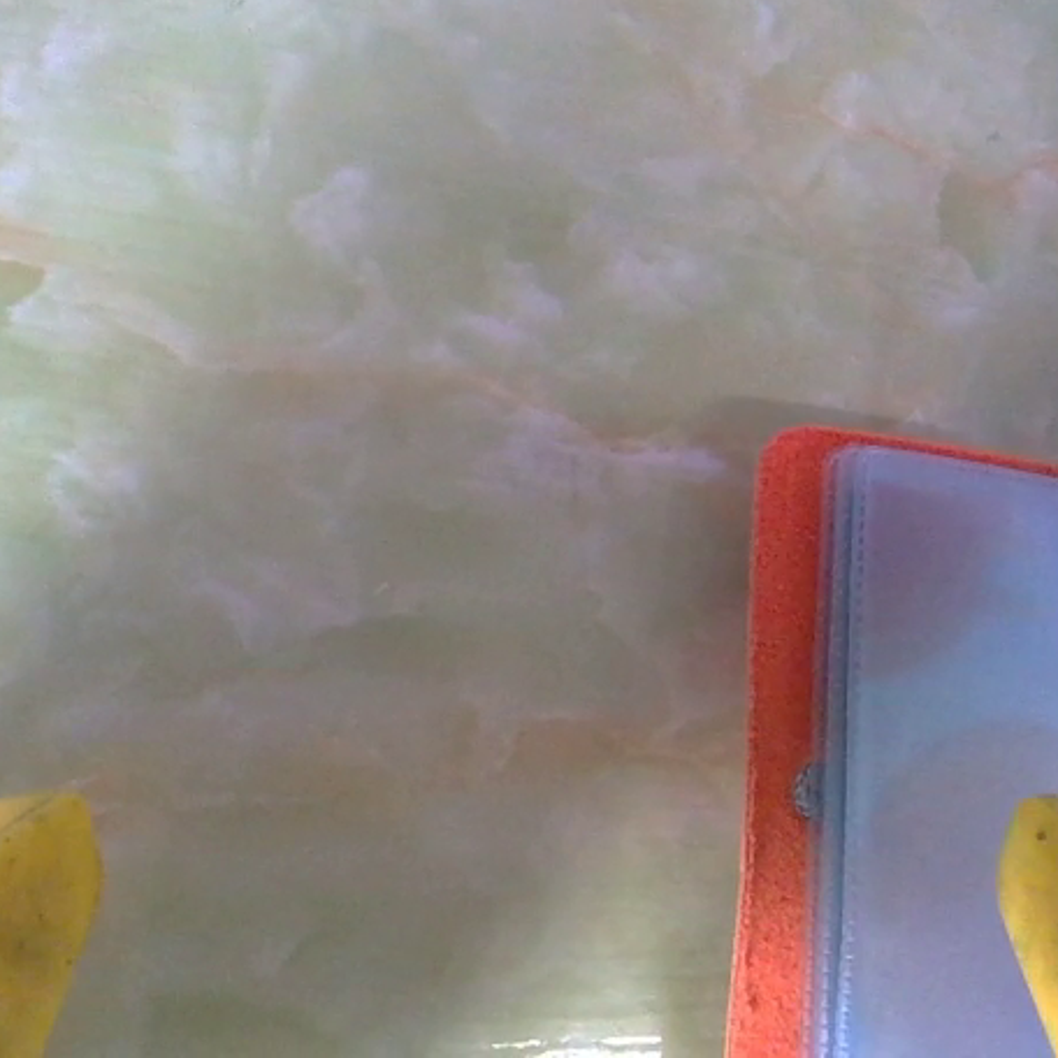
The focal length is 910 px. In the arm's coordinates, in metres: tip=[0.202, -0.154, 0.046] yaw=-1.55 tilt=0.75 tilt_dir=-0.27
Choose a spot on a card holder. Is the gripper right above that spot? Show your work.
Card holder: pixel (982, 653)
Going straight down, the gripper lands at: (482, 759)
Offset right in the image: about 0.070 m
Offset up in the image: about 0.016 m
Image right, in the arm's axes = (cos(yaw), sin(yaw)) = (cos(-1.55), sin(-1.55)) = (0.021, -1.000)
Image up, in the arm's axes = (-sin(yaw), cos(yaw)) = (1.000, 0.021)
Move = offset right * image right + offset up * image up = 0.070 * (0.021, -1.000) + 0.016 * (1.000, 0.021) = (0.017, -0.070) m
Target = tip + move = (0.202, -0.154) + (0.017, -0.070) = (0.219, -0.224) m
Distance to move = sqrt(0.017^2 + (-0.070)^2) = 0.072 m
Lined up (within 0.02 m)? 0.072 >= 0.02, so no
